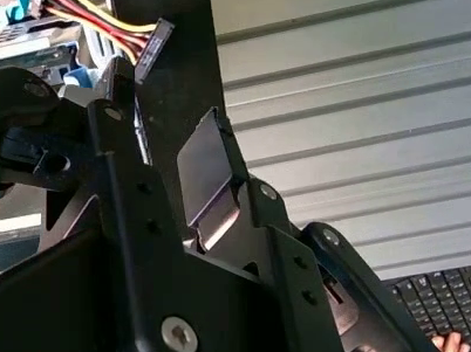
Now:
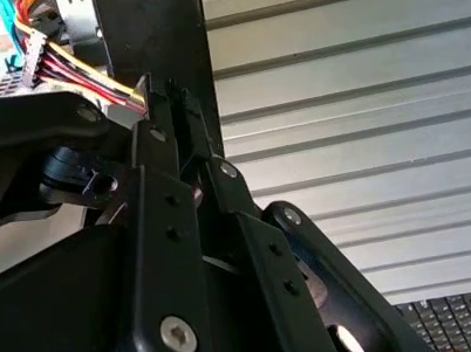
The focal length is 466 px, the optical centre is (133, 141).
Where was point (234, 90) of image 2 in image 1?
[235, 56]
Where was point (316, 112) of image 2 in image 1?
[315, 80]
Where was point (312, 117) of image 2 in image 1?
[311, 84]
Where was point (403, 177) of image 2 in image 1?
[401, 146]
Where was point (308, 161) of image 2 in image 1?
[307, 130]
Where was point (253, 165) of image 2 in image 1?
[252, 134]
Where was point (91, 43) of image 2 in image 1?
out of view
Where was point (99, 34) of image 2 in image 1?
out of view
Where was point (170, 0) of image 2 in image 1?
out of view
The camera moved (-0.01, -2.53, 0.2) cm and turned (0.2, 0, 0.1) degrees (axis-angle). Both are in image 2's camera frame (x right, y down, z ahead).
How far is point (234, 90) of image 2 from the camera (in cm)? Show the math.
Match in image 1: (235, 56)
Lens distortion: small
With the camera's turn undone = (235, 56) rotated by (-0.2, 0, -0.1) degrees = (235, 58)
Parallax in y = 58 - 90 = -32 px
Pixels from centre = 58 - 141 = -83 px
Depth = (focal length · move down - pixels from centre · move ahead) / parallax = (466 · (-2.53) - (-83) · 0.2) / (-32) = (-1178.98 - (-16.6)) / (-32) = -1162.38 / (-32) = 36.3 cm
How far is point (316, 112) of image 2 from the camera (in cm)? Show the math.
Match in image 1: (315, 80)
Lens distortion: small
With the camera's turn undone = (315, 80) rotated by (-0.2, 0, -0.1) degrees = (315, 81)
Parallax in y = 81 - 112 = -31 px
Pixels from centre = 81 - 141 = -60 px
Depth = (focal length · move down - pixels from centre · move ahead) / parallax = (466 · (-2.53) - (-60) · 0.2) / (-31) = (-1178.98 - (-12)) / (-31) = -1166.98 / (-31) = 37.6 cm
